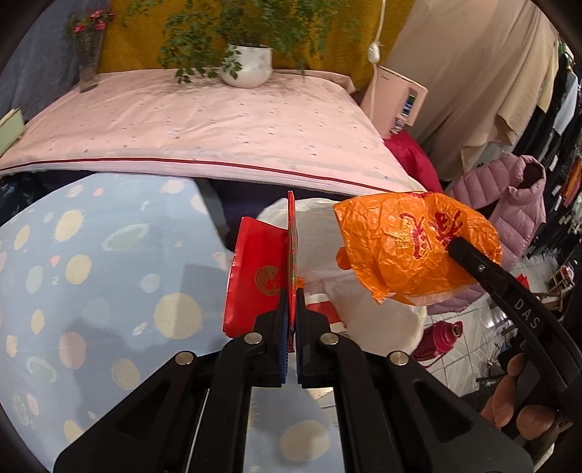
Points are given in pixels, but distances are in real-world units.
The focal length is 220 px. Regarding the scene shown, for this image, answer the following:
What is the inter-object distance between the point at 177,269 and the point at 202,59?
559mm

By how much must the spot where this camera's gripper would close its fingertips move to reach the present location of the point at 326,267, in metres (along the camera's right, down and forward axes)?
(0.068, 0.026, 0.302)

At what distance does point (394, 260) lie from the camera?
13.7 centimetres

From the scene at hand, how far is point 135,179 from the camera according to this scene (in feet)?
0.968

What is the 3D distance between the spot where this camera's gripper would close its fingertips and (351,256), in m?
0.047

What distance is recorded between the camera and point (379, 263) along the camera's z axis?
13.8 centimetres

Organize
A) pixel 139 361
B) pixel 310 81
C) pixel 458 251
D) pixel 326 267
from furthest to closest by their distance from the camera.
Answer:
pixel 310 81 > pixel 326 267 > pixel 139 361 > pixel 458 251

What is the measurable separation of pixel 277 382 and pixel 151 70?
1.135 metres

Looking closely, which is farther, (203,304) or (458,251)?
(203,304)

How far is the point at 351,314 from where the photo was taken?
41.4 centimetres

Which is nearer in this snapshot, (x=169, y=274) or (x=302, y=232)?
(x=169, y=274)

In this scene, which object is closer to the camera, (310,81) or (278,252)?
(278,252)

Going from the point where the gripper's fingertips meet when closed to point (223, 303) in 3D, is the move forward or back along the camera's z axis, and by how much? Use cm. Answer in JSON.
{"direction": "forward", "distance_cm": 8.9}

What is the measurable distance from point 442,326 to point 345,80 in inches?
42.41

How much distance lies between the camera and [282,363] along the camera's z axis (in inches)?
2.75

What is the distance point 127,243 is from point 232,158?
0.648 ft

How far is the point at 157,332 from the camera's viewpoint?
181 mm

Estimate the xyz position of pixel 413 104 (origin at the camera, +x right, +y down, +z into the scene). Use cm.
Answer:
(39.4, -42.8, 55.4)

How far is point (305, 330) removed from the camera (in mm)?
86

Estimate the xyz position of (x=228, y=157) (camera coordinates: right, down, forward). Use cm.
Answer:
(-9.6, -12.1, 32.0)

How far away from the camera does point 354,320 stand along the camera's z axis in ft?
1.319

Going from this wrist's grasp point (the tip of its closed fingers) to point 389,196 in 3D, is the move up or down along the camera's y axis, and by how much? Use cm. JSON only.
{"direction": "up", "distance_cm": 6.4}

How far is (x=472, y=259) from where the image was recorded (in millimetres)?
122

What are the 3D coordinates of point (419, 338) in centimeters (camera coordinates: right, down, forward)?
(15.4, 12.4, 21.8)

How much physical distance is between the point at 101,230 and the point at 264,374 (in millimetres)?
307

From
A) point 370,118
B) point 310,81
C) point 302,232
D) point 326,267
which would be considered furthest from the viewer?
point 310,81
